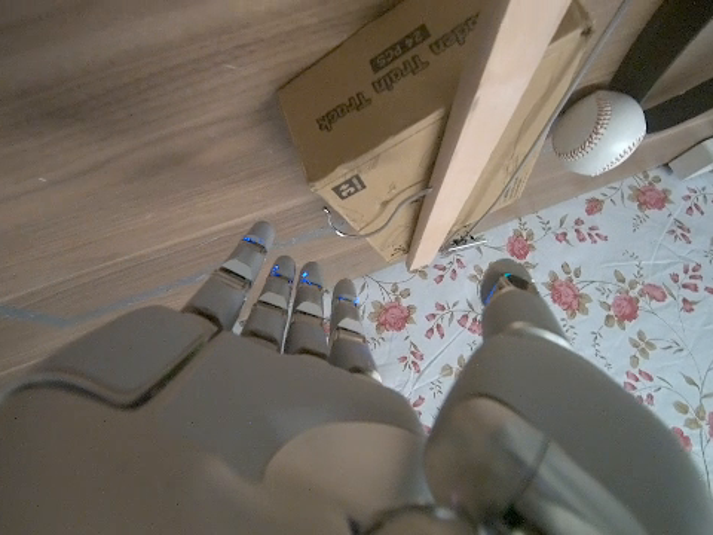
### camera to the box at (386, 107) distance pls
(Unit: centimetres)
17.8 centimetres

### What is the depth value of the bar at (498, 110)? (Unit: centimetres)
16.7 centimetres

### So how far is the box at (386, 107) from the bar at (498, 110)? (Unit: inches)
2.1 inches

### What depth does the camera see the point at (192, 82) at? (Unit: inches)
6.8 inches

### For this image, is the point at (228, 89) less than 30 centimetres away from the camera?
yes

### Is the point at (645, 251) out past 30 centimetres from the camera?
yes

